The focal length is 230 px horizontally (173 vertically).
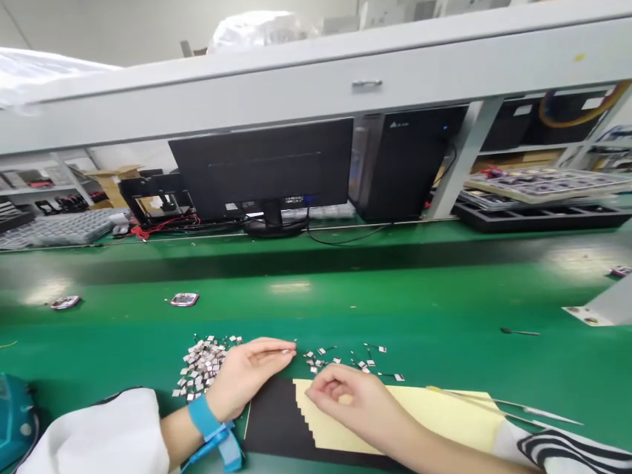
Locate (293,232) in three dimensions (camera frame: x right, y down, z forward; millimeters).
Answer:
(-69, -18, 687)

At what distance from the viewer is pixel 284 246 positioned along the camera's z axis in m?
0.610

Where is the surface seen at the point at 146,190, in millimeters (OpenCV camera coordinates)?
(-514, -192, 621)

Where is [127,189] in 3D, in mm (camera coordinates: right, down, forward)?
(-569, -196, 607)

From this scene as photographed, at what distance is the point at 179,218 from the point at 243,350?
0.609 meters

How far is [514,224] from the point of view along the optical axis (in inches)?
26.99

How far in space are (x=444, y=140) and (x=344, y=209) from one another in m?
0.299

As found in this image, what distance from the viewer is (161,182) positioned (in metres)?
0.629

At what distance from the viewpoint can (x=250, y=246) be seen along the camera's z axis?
608mm

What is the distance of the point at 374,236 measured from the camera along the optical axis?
0.670 m

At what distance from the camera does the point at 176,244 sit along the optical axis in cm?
61.7

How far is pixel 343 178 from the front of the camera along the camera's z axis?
0.669 m

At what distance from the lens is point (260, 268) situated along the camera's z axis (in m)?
0.520

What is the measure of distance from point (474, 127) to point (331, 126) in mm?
298

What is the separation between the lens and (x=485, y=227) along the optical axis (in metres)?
0.683

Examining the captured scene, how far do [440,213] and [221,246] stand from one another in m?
0.633

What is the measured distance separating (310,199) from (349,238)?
0.183m
